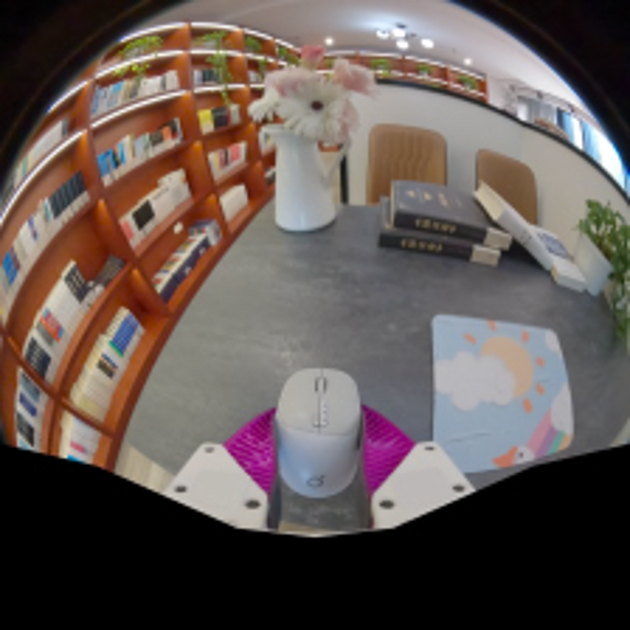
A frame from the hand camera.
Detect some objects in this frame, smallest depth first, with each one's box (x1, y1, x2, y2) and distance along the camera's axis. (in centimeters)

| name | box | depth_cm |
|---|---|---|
| black hardcover book | [380, 197, 501, 267] | 37.3 |
| black hardcover book | [391, 180, 512, 250] | 38.3 |
| white vase | [264, 124, 346, 231] | 42.6 |
| brown chair | [366, 124, 447, 205] | 97.2 |

